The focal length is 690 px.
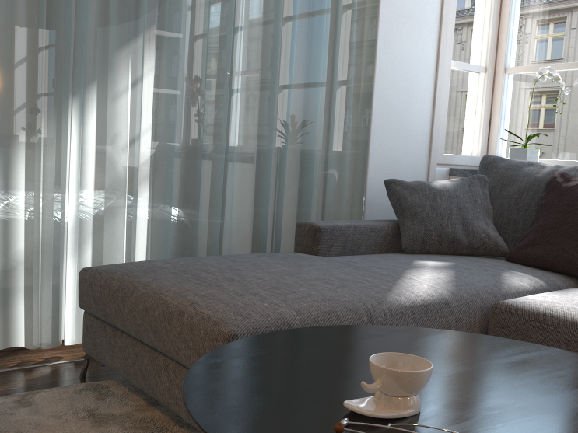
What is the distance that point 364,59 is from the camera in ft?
11.0

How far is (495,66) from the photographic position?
3993mm

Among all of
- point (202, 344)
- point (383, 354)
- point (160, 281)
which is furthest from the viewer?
point (160, 281)

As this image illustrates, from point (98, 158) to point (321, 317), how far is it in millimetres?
1201

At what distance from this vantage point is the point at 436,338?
4.64 ft

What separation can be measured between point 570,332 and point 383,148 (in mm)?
1683

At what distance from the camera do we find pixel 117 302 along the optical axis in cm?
210

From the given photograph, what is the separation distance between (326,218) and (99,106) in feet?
4.06

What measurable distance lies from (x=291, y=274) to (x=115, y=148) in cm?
89

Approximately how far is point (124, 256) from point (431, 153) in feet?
5.96

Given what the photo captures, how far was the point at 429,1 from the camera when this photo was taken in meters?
3.60

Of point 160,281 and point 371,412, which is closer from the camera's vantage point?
point 371,412

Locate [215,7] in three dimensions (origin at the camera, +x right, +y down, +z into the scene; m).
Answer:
(-0.30, -0.85, 2.82)

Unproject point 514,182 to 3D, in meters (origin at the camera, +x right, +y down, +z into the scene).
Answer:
(1.01, -0.15, 3.13)

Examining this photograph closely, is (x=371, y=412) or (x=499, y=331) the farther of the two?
(x=499, y=331)

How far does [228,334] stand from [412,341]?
18.6 inches

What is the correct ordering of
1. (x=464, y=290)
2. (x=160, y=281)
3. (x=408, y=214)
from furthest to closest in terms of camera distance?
(x=408, y=214), (x=464, y=290), (x=160, y=281)

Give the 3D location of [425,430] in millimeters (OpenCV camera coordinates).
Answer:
(183, 287, 921)

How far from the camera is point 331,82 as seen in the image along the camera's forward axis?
3.24 m

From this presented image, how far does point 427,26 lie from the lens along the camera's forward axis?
11.8 feet

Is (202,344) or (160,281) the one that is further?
(160,281)

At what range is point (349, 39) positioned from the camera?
10.8ft

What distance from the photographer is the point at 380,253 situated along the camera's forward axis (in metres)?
3.04
